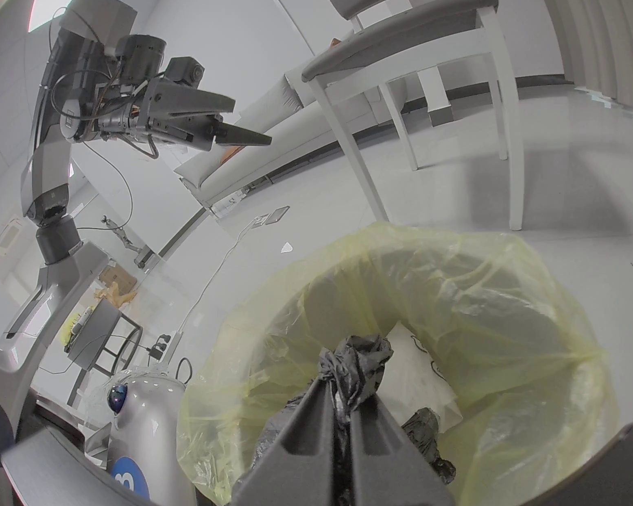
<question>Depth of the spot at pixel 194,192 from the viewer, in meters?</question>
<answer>Depth: 2.421 m.</answer>
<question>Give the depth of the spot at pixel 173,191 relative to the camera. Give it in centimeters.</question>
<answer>Estimated at 334.1 cm.</answer>
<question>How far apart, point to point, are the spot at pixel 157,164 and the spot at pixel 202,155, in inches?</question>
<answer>roughly 65.1 in</answer>
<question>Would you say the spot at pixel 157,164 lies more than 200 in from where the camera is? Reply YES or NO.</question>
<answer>NO.</answer>
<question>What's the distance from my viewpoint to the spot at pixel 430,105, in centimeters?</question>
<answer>About 95.3 cm from the camera.</answer>
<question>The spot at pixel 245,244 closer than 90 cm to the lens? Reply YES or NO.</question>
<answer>NO.</answer>
